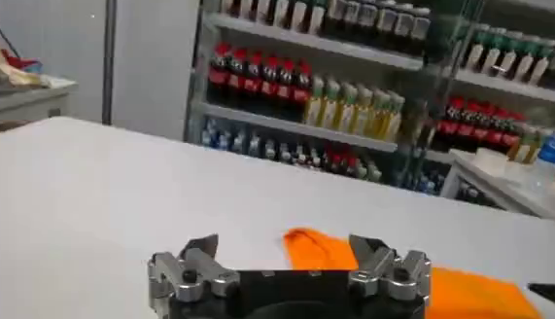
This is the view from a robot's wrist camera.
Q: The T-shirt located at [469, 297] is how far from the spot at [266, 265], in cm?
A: 23.6 cm
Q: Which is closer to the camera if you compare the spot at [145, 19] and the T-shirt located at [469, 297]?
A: the T-shirt located at [469, 297]
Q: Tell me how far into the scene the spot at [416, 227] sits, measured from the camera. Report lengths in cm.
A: 57.1 cm
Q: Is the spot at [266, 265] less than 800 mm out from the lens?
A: yes
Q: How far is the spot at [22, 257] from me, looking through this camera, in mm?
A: 306 mm
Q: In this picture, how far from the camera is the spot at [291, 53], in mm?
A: 1618 mm
